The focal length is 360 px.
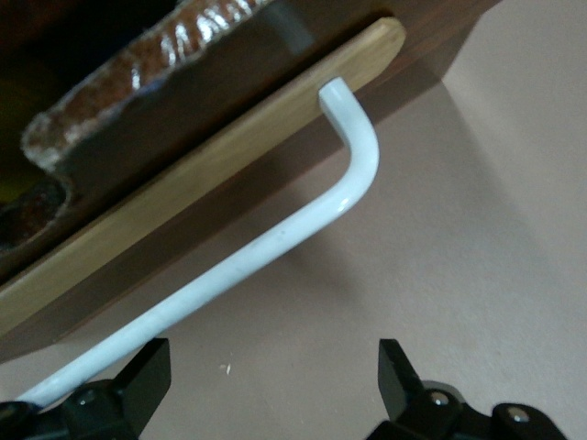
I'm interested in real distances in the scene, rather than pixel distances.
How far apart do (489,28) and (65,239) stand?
0.916 feet

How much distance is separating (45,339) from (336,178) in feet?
0.786

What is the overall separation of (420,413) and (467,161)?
189mm

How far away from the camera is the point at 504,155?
0.776 ft

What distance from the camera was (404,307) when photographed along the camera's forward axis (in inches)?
9.49

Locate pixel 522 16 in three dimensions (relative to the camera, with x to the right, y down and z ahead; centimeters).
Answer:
(15.2, -14.0, 23.8)

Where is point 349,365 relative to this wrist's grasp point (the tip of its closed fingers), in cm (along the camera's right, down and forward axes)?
(4.7, 3.5, 8.0)

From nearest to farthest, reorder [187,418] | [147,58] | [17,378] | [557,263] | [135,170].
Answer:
[147,58] < [135,170] < [557,263] < [187,418] < [17,378]

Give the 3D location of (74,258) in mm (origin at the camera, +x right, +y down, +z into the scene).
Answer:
(-78, 12, 125)

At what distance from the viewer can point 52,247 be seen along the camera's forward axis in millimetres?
116

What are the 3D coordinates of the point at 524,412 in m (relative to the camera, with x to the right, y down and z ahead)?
(0.062, 0.051, 0.095)

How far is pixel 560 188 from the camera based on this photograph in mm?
230

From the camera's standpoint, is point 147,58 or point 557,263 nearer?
point 147,58

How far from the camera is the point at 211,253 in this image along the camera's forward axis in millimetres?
262

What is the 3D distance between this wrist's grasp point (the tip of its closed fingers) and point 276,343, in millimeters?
91

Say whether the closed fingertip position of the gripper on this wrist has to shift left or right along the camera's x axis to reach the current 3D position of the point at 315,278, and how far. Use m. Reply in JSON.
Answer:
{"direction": "right", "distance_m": 0.023}

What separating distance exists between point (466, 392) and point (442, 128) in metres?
0.178

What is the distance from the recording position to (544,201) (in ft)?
0.760

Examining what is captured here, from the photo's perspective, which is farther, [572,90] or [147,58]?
[572,90]

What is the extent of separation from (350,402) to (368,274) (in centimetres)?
8.9

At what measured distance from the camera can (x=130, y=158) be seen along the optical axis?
9.7 cm

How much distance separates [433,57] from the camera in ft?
0.615

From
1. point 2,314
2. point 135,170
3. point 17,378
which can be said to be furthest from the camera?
point 17,378

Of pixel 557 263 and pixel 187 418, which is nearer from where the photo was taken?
pixel 557 263

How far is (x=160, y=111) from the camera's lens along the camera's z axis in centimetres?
8.8

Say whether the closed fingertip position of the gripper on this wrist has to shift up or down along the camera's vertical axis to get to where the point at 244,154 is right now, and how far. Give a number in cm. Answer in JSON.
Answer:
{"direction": "up", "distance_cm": 8.6}

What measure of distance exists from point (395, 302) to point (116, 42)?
0.229 meters
